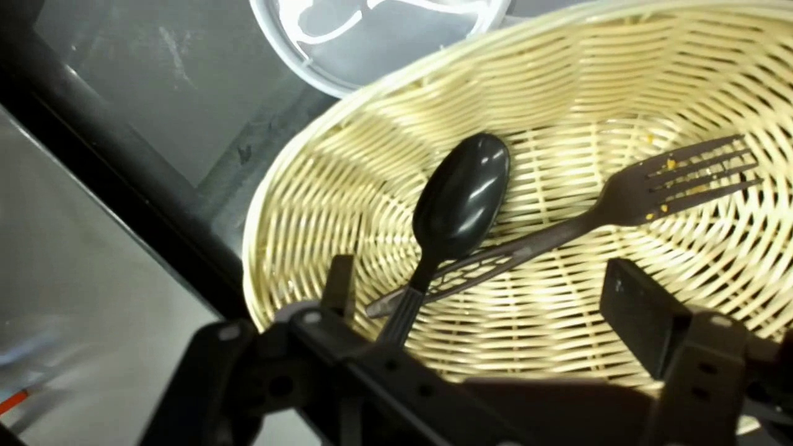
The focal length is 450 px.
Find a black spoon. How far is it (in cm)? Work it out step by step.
Location: (461, 199)
Opposite edges: (412, 226), (468, 254)
Size in the image = √((468 - 412)² + (254 - 226)²) = 63 px
True size ≈ 2.9 cm
Depth = focal length × true size / size in the image = 450 × 2.9 / 63 = 20.7 cm
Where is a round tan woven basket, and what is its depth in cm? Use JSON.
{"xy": [617, 81], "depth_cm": 15.9}
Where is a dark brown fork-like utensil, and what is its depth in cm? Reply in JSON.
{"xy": [651, 191], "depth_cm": 18.6}
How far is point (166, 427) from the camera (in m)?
0.079
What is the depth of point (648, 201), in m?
0.188
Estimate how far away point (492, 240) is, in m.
0.220
